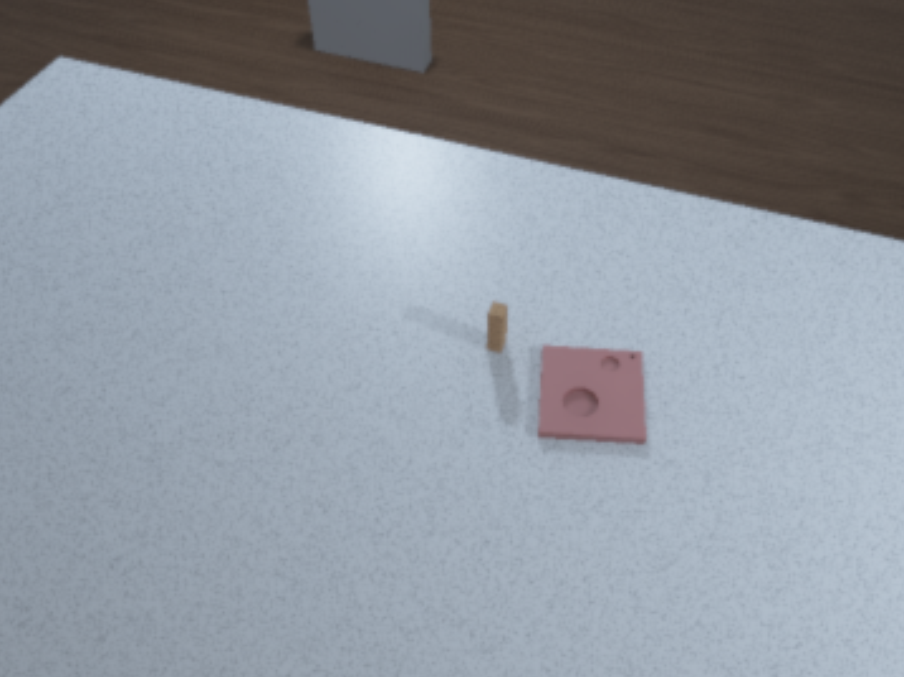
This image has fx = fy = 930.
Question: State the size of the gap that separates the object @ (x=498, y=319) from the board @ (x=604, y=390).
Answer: 4 cm

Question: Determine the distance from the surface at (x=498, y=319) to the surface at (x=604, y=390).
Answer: 12 cm

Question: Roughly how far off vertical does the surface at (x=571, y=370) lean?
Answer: 90°

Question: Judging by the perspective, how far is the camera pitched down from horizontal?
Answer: 50°

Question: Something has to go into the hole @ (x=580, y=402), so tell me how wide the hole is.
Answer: 3 cm

